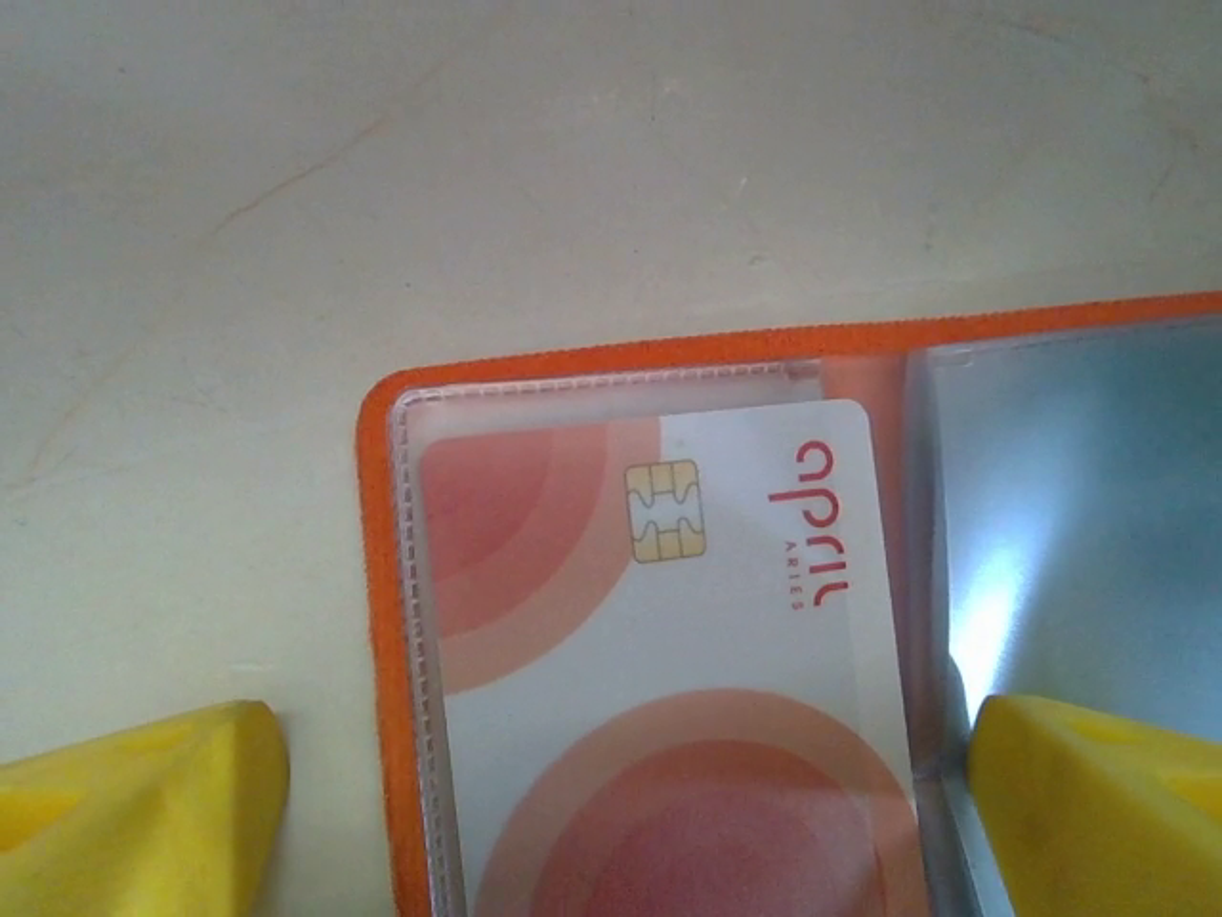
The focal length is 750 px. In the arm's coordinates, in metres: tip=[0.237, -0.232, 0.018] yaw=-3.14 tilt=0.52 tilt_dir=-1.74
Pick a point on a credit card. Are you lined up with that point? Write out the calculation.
Credit card: at (650, 612)
Going straight down, the gripper lands at: (624, 735)
Offset right in the image ≈ 0.003 m
Offset up in the image ≈ 0.015 m
Image right, in the arm's axes = (cos(yaw), sin(yaw)) = (cos(-3.14), sin(-3.14)) = (-1.000, -0.002)
Image up, in the arm's axes = (-sin(yaw), cos(yaw)) = (0.002, -1.000)
Move = offset right × image right + offset up × image up = 0.003 × (-1.000, -0.002) + 0.015 × (0.002, -1.000) = (-0.003, -0.015) m
Target = tip + move = (0.237, -0.232) + (-0.003, -0.015) = (0.234, -0.247) m
Length of the move = √((-0.003)² + (-0.015)²) = 0.015 m
Lined up (within 0.02 m)? 0.015 < 0.02, so yes
